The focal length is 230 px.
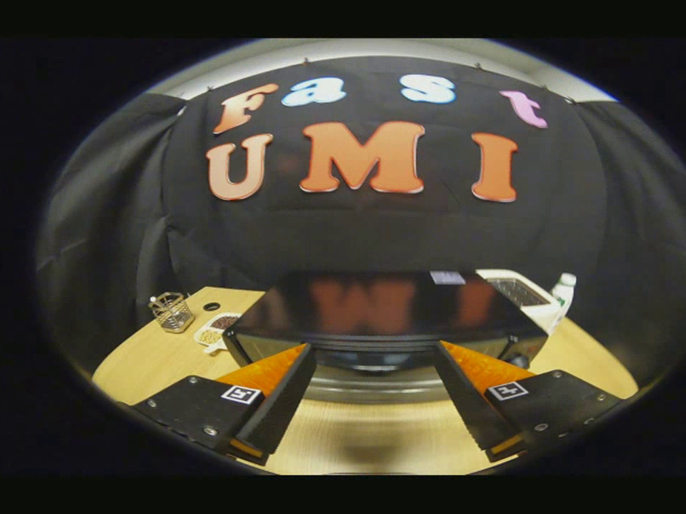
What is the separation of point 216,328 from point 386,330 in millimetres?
494

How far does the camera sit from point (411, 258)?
0.688 m

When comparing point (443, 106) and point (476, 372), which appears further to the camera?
point (443, 106)

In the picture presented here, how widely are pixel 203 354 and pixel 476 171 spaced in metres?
0.895

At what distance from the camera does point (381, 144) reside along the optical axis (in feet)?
1.922

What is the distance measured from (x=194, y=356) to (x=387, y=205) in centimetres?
67.8

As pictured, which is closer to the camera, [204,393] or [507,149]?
[204,393]

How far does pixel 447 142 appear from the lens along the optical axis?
544 millimetres

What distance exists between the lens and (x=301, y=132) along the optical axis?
0.611 meters

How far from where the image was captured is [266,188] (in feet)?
2.315

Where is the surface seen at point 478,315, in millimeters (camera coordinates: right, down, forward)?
(155, 77, 230)

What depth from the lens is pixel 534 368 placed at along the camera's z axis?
0.981ft

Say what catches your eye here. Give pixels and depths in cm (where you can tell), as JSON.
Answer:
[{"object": "glossy black box-shaped toaster oven", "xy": [382, 314], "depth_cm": 25.4}, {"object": "small wire-mesh metal basket", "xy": [171, 311]}, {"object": "curved shiny band", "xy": [371, 385]}, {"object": "light wooden round table", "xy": [146, 358]}, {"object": "dark grille", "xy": [527, 294], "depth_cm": 35.1}]

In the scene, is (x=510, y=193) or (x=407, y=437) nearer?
(x=407, y=437)

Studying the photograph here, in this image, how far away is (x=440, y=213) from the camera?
624 mm

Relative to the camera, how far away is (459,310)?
24.7cm

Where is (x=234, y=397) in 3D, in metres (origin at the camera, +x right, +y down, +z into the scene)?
(-0.049, 0.066, 0.072)

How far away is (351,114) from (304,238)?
467 millimetres
